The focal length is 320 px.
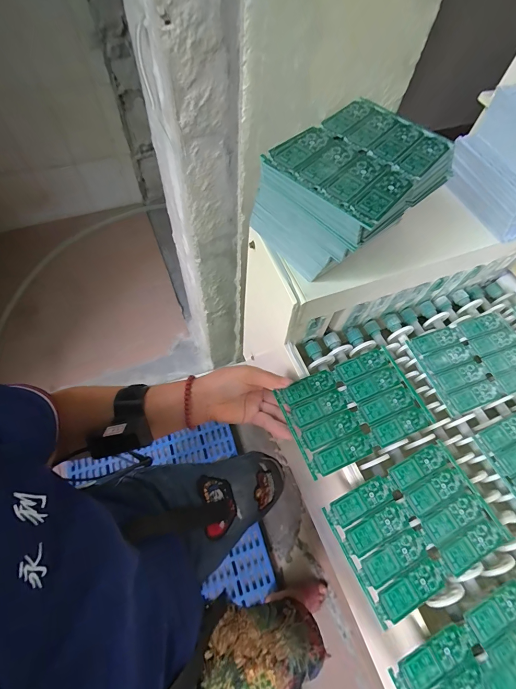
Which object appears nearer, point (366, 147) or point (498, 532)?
point (366, 147)

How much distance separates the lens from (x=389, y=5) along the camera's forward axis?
0.494 metres

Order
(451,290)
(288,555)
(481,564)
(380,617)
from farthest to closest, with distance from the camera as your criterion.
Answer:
(288,555), (451,290), (481,564), (380,617)

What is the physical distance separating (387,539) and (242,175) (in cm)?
67.8

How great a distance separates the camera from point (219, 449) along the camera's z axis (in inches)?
26.56

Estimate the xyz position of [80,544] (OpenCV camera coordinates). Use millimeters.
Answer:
(-140, 158, 256)

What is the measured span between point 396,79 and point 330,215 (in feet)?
1.760

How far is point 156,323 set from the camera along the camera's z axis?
6.307 ft

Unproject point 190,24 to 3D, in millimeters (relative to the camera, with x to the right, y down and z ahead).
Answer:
(-94, -442, 447)

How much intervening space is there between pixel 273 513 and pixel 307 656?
656mm

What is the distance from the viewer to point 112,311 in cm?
186.0

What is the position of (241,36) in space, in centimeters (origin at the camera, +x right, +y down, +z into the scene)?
(-2.4, -44.1, 46.5)

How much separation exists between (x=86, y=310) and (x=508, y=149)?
1920 mm

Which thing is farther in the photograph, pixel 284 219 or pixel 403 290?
pixel 403 290

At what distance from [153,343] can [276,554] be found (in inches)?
51.06

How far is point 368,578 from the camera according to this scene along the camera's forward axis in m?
0.335

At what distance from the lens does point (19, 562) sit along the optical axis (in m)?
0.207

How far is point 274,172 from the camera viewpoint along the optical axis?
11.90 inches

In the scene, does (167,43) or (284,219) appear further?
(167,43)

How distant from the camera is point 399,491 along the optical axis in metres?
0.376

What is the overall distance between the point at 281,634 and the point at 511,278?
2.497 ft

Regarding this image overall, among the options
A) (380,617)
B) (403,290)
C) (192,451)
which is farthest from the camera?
(192,451)

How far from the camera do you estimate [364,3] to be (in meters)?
0.487
